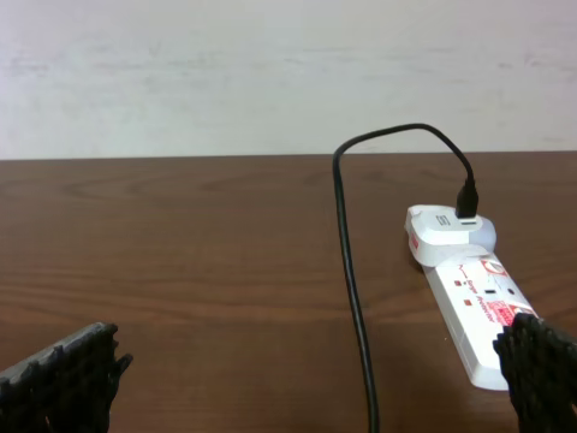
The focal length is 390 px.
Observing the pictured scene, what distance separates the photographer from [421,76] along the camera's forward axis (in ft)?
1.810

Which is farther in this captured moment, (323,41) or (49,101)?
(49,101)

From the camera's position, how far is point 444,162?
560 mm

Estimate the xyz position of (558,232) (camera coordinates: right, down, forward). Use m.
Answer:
(0.287, 0.017, 0.404)

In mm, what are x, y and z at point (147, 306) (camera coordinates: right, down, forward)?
(-124, 79, 346)

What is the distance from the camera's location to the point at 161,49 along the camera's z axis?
1.782ft

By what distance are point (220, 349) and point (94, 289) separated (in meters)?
0.150

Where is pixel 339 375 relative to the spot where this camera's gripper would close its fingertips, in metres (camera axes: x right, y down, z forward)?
(0.034, 0.078, 0.179)

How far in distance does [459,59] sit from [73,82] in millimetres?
553

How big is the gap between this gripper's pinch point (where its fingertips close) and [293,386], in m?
0.193

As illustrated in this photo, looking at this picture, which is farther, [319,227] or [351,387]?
[319,227]

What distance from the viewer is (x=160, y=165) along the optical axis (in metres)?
0.607

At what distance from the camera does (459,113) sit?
578 mm

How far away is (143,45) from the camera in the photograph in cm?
54.0

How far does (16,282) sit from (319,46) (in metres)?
0.456

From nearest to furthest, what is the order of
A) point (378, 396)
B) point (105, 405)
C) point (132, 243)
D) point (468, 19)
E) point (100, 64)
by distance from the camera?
1. point (105, 405)
2. point (378, 396)
3. point (132, 243)
4. point (468, 19)
5. point (100, 64)

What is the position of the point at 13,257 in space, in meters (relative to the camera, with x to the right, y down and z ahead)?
(-0.291, 0.044, 0.418)

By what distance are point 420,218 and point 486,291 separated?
81 mm

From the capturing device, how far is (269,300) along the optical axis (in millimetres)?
342

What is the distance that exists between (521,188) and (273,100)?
358 millimetres

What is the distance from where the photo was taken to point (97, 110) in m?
0.589

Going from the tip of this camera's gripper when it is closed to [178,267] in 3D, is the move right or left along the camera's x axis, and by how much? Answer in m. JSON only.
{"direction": "left", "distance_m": 0.111}

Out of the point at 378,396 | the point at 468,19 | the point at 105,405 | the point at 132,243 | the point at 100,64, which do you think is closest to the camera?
the point at 105,405

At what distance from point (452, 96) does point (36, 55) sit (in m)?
0.597

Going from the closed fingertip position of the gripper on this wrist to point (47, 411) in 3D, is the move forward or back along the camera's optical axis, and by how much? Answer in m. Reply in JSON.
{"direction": "back", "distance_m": 0.023}

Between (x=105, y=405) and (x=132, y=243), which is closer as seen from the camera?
(x=105, y=405)

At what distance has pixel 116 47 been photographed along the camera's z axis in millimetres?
542
